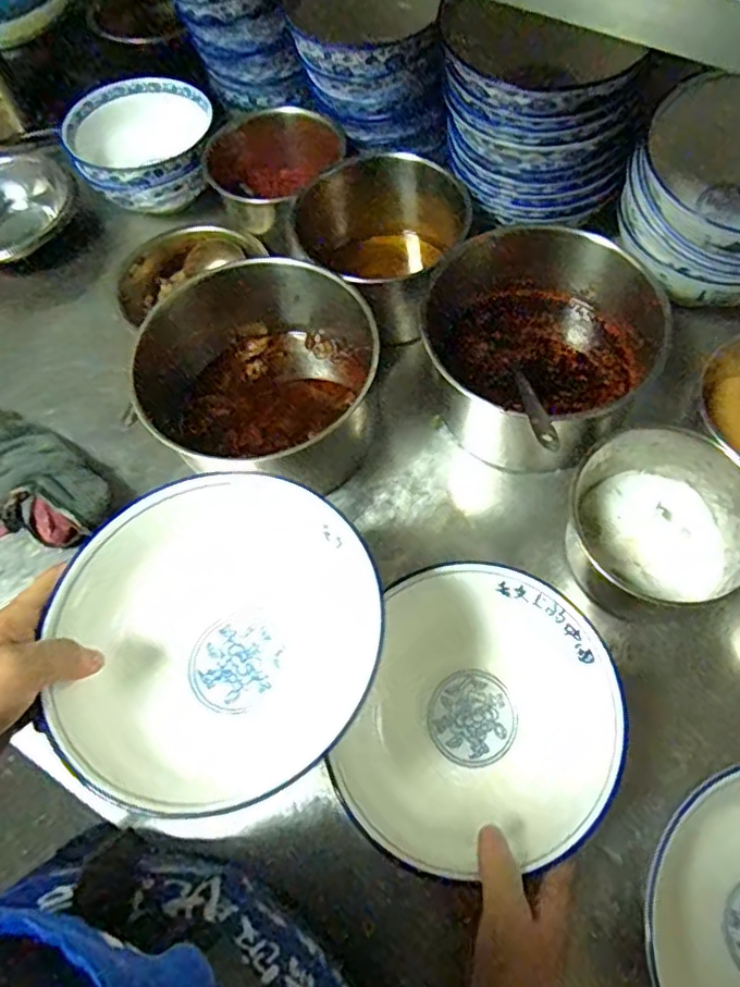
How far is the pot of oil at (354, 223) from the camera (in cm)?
70.5
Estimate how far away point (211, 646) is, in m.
0.39
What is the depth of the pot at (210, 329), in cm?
63.8
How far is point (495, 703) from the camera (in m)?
0.44
